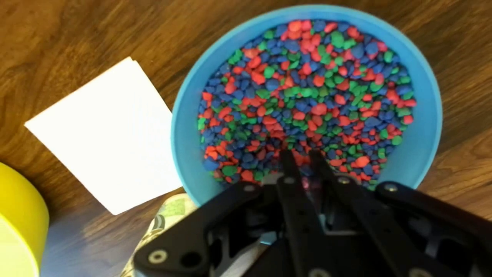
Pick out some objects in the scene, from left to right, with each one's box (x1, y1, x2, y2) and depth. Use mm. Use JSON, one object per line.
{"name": "yellow cup", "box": [0, 163, 49, 277], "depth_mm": 241}
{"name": "white paper napkin", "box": [25, 57, 181, 215], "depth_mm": 253}
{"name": "patterned cloth", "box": [120, 194, 259, 277], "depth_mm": 263}
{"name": "blue bowl", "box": [171, 5, 442, 206], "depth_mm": 200}
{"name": "colorful gravel", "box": [198, 20, 416, 188], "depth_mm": 197}

